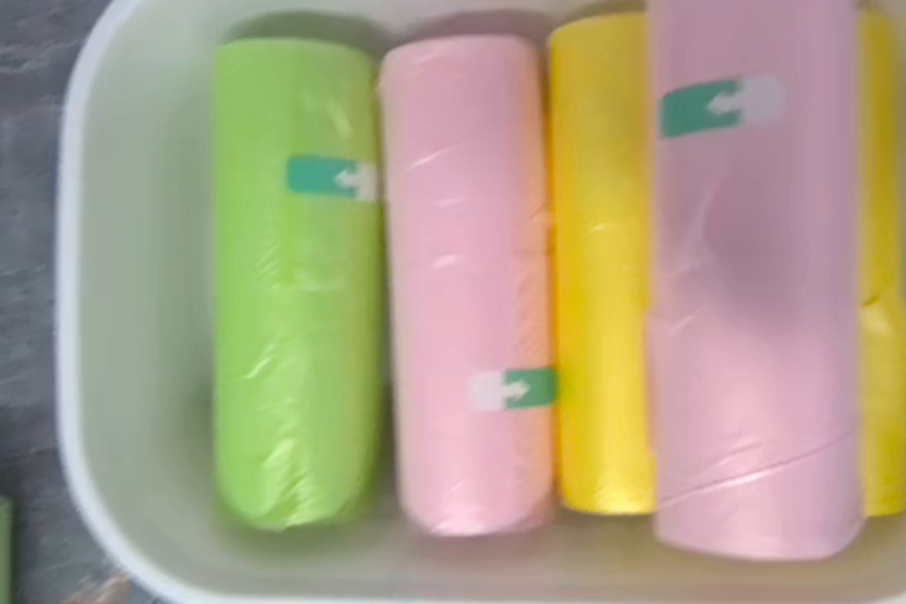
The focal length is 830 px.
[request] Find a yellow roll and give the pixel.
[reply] (596, 278)
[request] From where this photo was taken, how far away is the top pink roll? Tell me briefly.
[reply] 182 mm or so.
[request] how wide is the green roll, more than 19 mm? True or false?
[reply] true
